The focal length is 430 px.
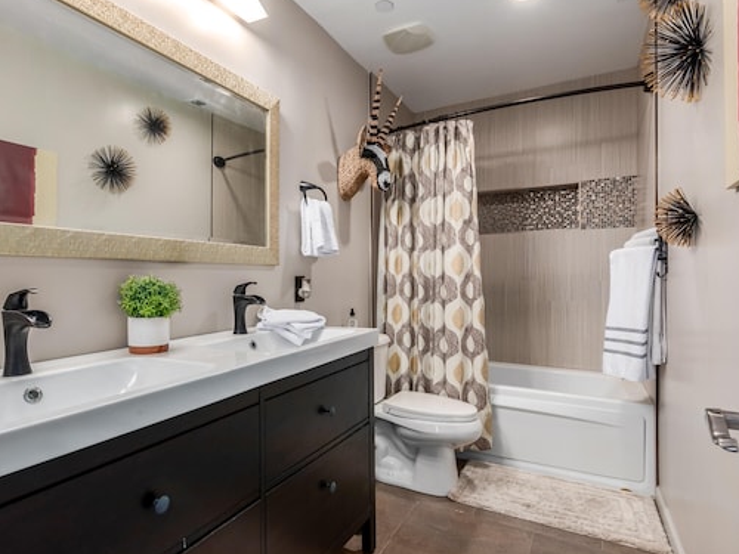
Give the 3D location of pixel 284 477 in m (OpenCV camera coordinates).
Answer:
(-0.25, 0.59, 1.25)

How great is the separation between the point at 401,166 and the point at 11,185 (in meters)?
2.17

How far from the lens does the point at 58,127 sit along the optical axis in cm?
113

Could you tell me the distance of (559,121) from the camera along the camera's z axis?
126 inches

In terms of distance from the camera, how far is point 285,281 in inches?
80.3

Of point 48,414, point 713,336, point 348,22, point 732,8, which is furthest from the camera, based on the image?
point 348,22

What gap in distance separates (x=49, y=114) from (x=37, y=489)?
3.21ft

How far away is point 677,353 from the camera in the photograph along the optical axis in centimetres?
182

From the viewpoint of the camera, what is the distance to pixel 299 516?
1.32m

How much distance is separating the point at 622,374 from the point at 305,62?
2.11 metres

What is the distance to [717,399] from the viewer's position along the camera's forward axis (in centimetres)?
130

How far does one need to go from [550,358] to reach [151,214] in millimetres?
2858

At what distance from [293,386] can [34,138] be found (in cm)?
99

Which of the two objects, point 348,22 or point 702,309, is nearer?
point 702,309

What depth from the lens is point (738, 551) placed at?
1134 millimetres

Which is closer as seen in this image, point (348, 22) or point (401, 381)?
point (348, 22)

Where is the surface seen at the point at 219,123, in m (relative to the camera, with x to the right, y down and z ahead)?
(-0.60, -0.61, 1.66)

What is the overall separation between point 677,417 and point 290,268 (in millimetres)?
1732

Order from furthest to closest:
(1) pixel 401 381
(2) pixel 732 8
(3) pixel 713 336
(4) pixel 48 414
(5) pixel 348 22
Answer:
(1) pixel 401 381 > (5) pixel 348 22 > (3) pixel 713 336 > (2) pixel 732 8 > (4) pixel 48 414

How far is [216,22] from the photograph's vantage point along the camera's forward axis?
65.0 inches

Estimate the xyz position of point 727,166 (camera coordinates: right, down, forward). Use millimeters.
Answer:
(866, -272, 1139)

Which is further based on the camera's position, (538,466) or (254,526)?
(538,466)

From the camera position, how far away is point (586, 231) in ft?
10.3
